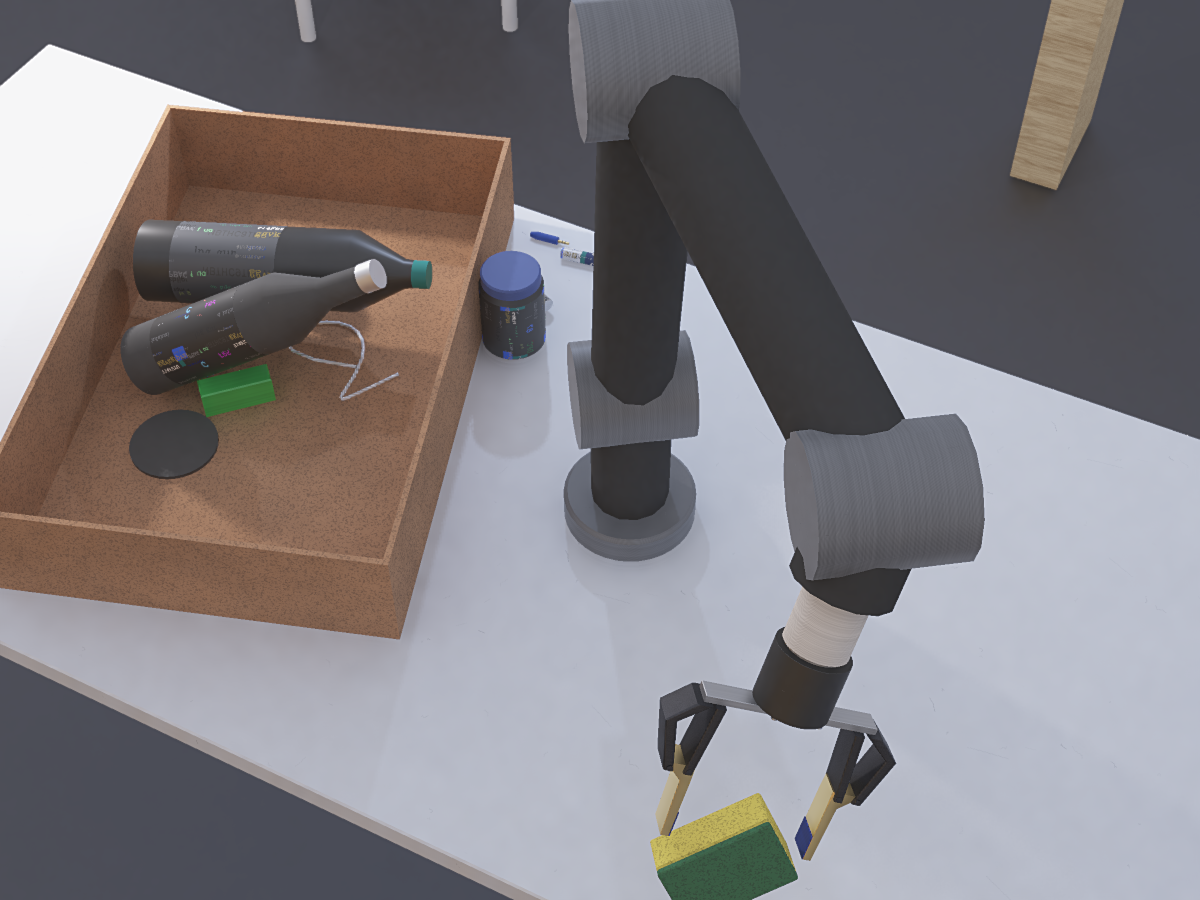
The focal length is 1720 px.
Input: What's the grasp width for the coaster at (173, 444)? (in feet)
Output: 0.3 ft
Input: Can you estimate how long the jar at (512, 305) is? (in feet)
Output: 0.4 ft
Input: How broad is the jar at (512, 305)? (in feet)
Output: 0.2 ft
